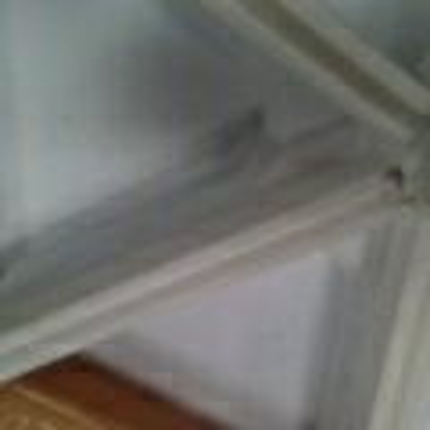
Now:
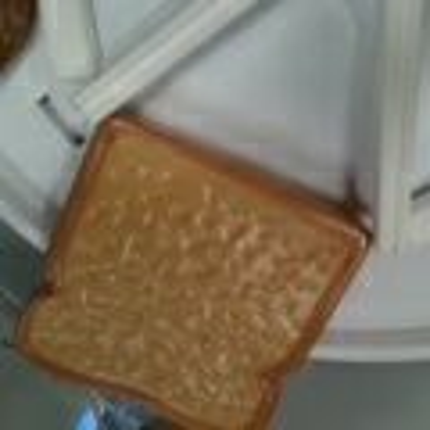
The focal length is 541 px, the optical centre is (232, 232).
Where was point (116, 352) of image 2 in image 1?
out of view
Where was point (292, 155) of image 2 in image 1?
[239, 405]
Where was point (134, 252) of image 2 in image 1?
out of view
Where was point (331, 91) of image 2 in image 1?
[299, 344]
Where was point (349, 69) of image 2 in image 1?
[324, 326]
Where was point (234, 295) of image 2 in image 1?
out of view
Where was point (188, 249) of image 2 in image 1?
out of view
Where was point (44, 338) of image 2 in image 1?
out of view
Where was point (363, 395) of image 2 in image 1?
out of view
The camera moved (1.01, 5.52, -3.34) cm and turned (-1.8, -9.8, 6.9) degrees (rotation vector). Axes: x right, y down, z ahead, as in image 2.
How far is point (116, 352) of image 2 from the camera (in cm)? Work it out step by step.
In image 1: out of view, so can't triangulate
Estimated depth ≈ 16.3 cm
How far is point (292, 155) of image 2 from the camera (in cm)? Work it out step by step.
In image 1: (239, 405)
Lens distortion: small
Without the rotation = (239, 405) rotated by (1.8, 9.8, -6.9) degrees = (352, 382)
Parallax in y = 382 − 155 = 227 px
Pixels from centre = 382 − 232 = 150 px
Depth = (focal length × move down − pixels from centre × move ahead) / parallax = (541 × 5.52 − 150 × (-3.34)) / 227 = (2986.32 − (-501)) / 227 = 3487.32 / 227 = 15.4 cm
